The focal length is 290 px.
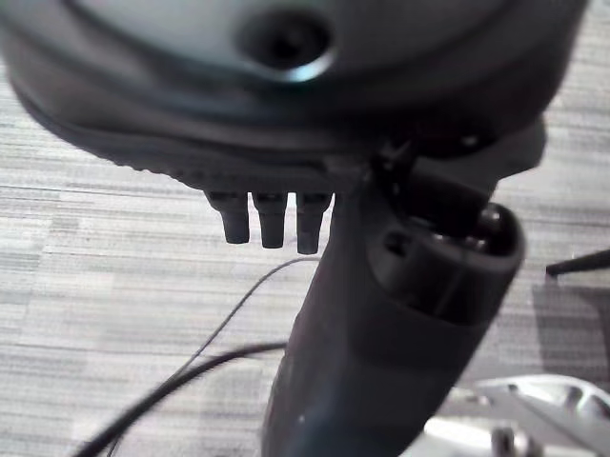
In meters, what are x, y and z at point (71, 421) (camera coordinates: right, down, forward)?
(-0.490, 0.380, 0.594)

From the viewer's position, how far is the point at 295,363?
0.297ft

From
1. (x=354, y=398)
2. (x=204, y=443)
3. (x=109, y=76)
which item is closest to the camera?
(x=109, y=76)

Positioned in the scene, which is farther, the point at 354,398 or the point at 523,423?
the point at 523,423

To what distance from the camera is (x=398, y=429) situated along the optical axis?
7.0 cm

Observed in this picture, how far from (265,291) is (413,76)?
63.0 cm

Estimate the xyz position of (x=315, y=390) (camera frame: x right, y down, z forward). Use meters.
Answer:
(0.002, 0.042, 0.079)

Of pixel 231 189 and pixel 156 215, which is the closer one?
pixel 231 189

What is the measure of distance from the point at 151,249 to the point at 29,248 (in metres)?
0.278

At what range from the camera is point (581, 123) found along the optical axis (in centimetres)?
72.8

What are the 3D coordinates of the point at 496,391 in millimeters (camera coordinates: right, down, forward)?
(125, 101, 190)

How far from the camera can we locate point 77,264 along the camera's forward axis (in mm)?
649

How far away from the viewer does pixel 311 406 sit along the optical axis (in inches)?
3.16

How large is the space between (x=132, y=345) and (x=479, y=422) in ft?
2.195

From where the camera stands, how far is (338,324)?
0.226 feet

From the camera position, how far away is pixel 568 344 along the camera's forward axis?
2.147ft

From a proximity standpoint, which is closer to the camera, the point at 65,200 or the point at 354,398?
the point at 354,398

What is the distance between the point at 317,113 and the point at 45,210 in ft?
2.845

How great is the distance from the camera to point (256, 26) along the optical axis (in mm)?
44

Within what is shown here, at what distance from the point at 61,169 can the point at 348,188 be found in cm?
86.5

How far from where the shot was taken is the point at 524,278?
0.672 m

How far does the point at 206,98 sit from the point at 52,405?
2.754 feet

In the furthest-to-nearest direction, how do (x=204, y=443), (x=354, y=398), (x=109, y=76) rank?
(x=204, y=443), (x=354, y=398), (x=109, y=76)
